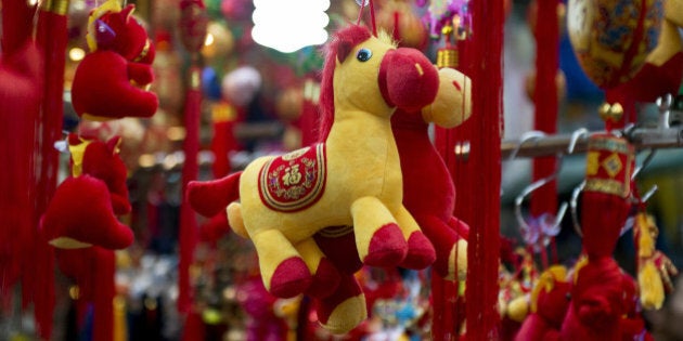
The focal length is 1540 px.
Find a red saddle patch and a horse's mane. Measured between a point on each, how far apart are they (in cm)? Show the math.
Red saddle patch: pixel (294, 179), depth ≈ 126.1 cm
Horse's mane: pixel (327, 74), depth ≈ 127.9 cm
Gap across the image ≈ 9.1 cm
Depth gap = 127.9 - 126.1 = 1.8 cm
Distance = √(gap across the image² + depth gap²) = √(9.1² + 1.8²) = 9.3 cm
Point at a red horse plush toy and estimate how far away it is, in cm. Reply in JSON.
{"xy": [90, 199], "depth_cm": 144.2}
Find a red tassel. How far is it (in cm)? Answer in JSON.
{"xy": [187, 176], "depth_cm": 176.9}
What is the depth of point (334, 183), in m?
1.244
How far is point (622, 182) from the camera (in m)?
1.477
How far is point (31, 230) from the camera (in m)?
1.443
